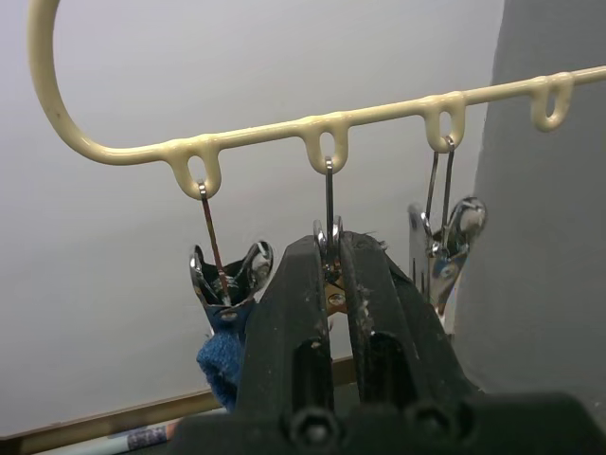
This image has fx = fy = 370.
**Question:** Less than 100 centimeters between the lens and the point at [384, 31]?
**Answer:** yes

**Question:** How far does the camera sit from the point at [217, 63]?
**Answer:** Roughly 68.1 centimeters.

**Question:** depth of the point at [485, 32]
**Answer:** Somewhere near 78.4 centimeters.

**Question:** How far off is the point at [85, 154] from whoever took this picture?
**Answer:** The depth is 10.5 centimeters.

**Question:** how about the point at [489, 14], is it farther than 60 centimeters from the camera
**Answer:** yes

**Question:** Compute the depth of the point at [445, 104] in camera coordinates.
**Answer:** Approximately 12.0 centimeters.

